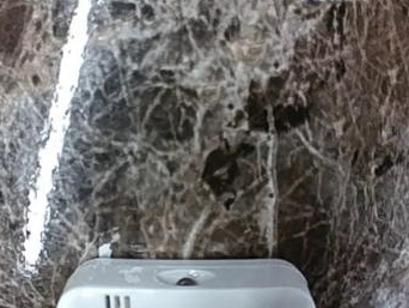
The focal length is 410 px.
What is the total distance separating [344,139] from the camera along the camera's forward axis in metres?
0.087

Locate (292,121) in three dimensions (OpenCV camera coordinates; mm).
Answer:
(19, -7, 86)

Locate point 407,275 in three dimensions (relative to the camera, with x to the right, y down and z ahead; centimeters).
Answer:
(5.3, 3.1, 9.5)

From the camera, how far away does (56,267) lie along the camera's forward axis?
9.1 centimetres

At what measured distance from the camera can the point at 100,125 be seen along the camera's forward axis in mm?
85

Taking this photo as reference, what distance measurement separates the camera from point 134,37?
0.267ft

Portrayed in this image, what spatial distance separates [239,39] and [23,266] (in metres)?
0.073

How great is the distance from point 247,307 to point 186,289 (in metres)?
0.013

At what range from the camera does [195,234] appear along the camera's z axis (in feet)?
0.297

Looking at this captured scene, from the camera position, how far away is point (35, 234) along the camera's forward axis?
0.089 m

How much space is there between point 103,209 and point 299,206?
0.143ft

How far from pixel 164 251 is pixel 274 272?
0.025 meters

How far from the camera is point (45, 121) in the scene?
0.277ft

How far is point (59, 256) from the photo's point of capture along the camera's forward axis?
0.091m

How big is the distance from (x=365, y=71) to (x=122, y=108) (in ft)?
0.175

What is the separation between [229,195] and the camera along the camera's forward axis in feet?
0.291

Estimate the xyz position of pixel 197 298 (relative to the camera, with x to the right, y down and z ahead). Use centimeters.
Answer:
(-0.1, 2.8, 7.6)

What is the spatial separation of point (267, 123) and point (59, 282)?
0.062 meters
